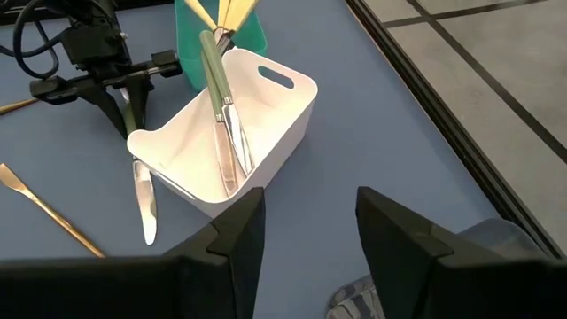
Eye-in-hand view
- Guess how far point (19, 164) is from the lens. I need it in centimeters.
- Depth: 37.9 cm.
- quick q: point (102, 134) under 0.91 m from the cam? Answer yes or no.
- yes
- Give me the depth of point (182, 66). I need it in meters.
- Point (182, 66) sits about 0.418 m away.
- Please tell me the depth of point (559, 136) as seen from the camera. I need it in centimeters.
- I'd estimate 146.0 cm.
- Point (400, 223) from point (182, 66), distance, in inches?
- ~16.3 in
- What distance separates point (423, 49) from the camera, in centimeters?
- Maybe 183.6 cm.
